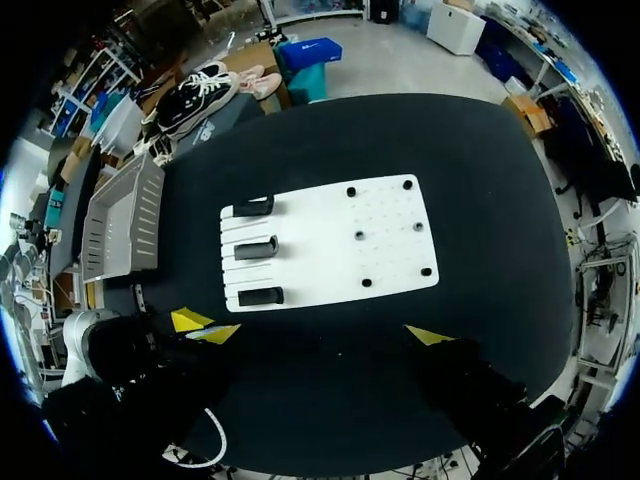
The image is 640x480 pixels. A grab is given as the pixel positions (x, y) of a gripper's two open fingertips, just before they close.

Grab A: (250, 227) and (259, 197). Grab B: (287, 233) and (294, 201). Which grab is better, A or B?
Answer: A

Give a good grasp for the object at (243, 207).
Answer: [[258, 196], [258, 224]]

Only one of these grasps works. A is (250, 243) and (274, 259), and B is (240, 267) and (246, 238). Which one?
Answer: B

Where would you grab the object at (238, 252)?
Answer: [[260, 236], [264, 266]]

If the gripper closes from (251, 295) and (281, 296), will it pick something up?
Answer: No

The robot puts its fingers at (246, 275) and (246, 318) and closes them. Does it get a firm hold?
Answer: Yes

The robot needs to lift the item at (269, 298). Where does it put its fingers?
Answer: [[264, 279], [268, 311]]

